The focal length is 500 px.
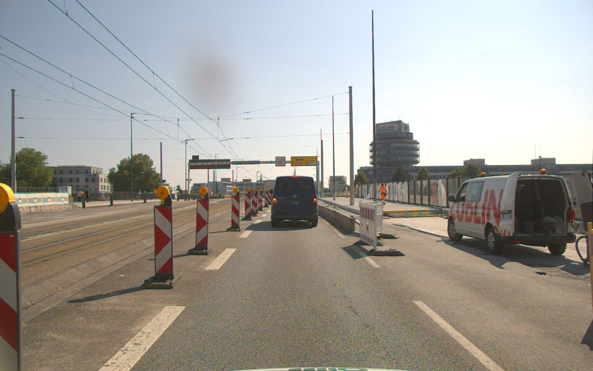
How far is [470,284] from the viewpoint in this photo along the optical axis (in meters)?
8.13

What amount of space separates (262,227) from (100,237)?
697 cm

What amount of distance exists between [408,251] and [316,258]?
8.93 ft

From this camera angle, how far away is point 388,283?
319 inches

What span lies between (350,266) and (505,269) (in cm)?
305

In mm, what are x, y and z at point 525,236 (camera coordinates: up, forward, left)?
(-1257, 12159, -5457)

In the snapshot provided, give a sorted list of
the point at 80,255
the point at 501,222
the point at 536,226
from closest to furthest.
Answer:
1. the point at 80,255
2. the point at 501,222
3. the point at 536,226

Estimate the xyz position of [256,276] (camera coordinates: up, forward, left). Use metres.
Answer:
(-1.55, 8.62, 0.77)

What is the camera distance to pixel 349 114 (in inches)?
1683

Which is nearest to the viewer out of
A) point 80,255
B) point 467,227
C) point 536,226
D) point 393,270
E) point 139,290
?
point 139,290

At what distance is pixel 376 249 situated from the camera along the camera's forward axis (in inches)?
463

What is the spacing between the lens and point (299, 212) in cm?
1901

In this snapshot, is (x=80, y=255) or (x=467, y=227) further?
(x=467, y=227)

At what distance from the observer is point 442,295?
7288 mm

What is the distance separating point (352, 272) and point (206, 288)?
2.84 m

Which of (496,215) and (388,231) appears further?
(388,231)

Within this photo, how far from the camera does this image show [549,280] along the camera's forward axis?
8.57m

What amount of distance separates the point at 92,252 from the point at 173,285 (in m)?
3.69

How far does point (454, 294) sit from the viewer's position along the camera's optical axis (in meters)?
7.30

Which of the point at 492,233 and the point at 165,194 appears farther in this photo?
the point at 165,194

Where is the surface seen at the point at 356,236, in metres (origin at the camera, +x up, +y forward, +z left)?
(-1.67, 15.97, -1.77)

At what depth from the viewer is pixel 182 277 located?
8.24 meters

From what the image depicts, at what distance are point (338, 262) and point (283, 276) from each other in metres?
2.01
